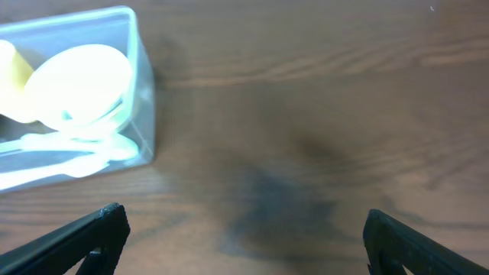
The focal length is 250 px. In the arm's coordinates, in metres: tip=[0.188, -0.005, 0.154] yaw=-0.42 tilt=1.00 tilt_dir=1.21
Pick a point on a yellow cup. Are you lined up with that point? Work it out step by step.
Yellow cup: at (16, 69)
Where the gripper would land, going straight down: (258, 267)
Gap right in the image ≈ -0.273 m
Gap up in the image ≈ 0.195 m
Image right, in the arm's axes = (cos(yaw), sin(yaw)) = (cos(-0.42), sin(-0.42)) = (0.913, -0.408)
Image up, in the arm's axes = (-sin(yaw), cos(yaw)) = (0.408, 0.913)
Move = gap right × image right + gap up × image up = -0.273 × (0.913, -0.408) + 0.195 × (0.408, 0.913) = (-0.170, 0.289) m
New position = tip + move = (0.188, -0.005) + (-0.170, 0.289) = (0.018, 0.284) m
Distance to move = √((-0.170)² + 0.289²) = 0.335 m
Lined up (within 0.02 m)? 0.335 ≥ 0.02, so no
